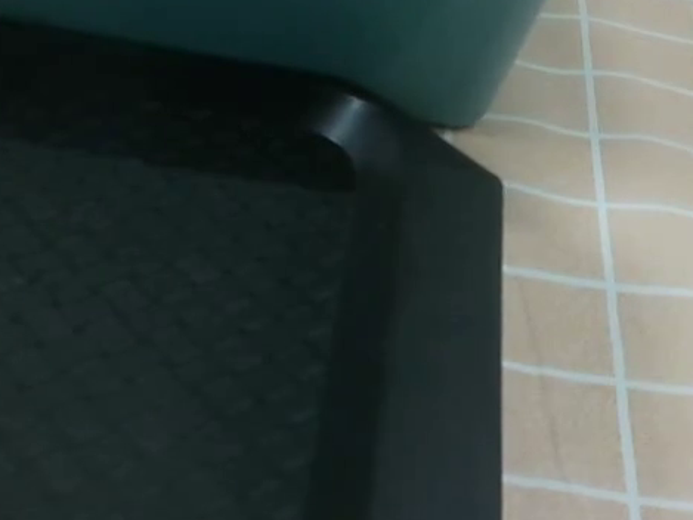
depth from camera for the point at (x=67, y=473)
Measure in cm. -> 31 cm
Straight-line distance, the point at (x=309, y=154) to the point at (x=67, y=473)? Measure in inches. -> 6 in
